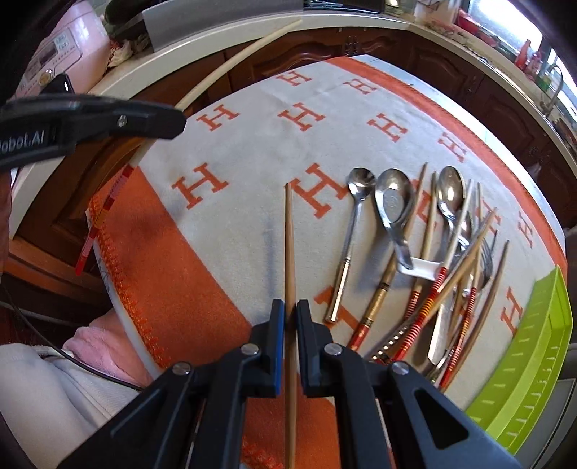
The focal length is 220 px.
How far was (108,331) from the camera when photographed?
0.157 m

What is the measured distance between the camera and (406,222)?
17.9cm

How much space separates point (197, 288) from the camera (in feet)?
0.536

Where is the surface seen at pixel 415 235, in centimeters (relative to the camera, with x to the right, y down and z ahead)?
(11.7, -1.2, 17.9)

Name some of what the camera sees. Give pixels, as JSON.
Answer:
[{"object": "plain chopstick", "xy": [289, 245]}]

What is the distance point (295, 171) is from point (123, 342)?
0.237m

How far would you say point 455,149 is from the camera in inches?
8.94

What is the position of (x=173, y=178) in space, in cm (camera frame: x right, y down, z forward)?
(-12.4, -7.6, 20.5)

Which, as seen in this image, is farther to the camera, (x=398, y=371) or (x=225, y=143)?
(x=225, y=143)

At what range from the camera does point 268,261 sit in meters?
0.172

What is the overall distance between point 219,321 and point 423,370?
0.170m

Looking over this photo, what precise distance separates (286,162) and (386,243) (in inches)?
4.81

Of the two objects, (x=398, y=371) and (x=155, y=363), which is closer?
(x=398, y=371)

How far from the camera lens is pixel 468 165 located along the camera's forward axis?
21.7 centimetres

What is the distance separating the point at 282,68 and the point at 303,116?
0.273m

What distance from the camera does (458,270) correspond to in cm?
14.5

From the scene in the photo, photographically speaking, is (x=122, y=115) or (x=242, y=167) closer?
(x=122, y=115)

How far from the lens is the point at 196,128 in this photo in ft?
0.771
